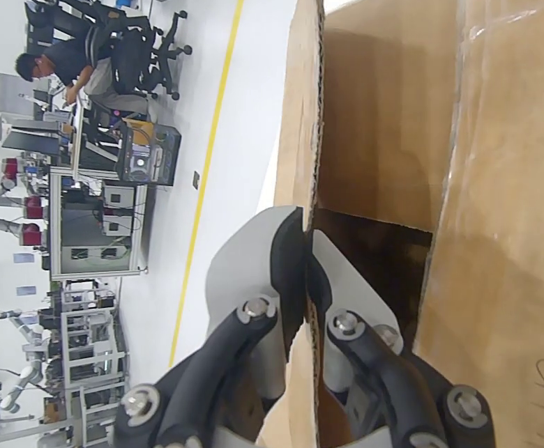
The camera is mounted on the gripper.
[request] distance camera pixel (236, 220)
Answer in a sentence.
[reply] Measured from the camera, pixel (236, 220) is 1977 millimetres away.
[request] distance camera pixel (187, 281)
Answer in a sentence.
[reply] Measured from the camera, pixel (187, 281) is 2631 millimetres away.
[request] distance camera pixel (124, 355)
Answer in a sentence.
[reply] Measured from the camera, pixel (124, 355) is 4280 millimetres away.
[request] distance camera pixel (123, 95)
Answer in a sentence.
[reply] Measured from the camera, pixel (123, 95) is 3224 millimetres away.
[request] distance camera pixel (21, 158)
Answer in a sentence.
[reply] Measured from the camera, pixel (21, 158) is 3188 millimetres away.
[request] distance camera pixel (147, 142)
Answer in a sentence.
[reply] Measured from the camera, pixel (147, 142) is 2770 millimetres away.
